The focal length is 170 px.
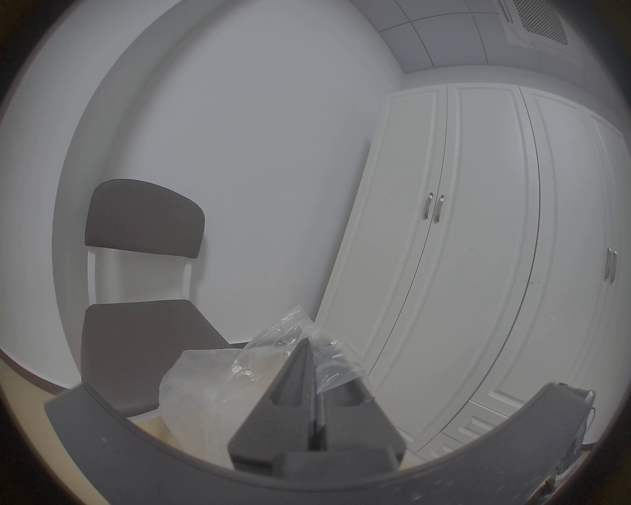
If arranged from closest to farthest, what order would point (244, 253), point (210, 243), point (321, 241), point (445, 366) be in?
1. point (445, 366)
2. point (210, 243)
3. point (244, 253)
4. point (321, 241)

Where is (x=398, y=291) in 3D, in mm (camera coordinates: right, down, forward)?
(330, 151, 626)

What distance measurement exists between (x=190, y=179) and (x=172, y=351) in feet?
1.914

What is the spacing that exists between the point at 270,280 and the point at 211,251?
35.7 cm

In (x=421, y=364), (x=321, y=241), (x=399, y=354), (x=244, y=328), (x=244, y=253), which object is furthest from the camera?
(x=321, y=241)

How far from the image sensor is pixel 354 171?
42.39 inches

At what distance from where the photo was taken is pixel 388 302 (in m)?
0.648

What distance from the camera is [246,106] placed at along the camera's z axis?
553 mm

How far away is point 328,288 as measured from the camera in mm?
884

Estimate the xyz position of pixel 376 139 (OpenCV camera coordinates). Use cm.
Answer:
(33.4, -62.0, 79.3)

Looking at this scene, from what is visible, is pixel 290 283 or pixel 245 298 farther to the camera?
pixel 290 283

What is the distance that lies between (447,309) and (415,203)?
0.428 m

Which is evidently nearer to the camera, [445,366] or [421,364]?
[445,366]

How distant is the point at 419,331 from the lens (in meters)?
0.536

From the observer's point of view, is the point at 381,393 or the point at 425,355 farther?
the point at 381,393

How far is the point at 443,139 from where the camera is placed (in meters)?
0.544

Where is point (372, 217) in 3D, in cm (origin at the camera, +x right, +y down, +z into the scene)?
(26.4, -16.4, 76.4)

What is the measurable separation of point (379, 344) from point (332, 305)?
30.5cm

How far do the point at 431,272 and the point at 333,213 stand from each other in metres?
0.687

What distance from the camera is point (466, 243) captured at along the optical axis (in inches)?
18.54

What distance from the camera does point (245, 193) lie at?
2.259 ft

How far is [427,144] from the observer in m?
0.598

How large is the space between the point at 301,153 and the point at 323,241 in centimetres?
53.2
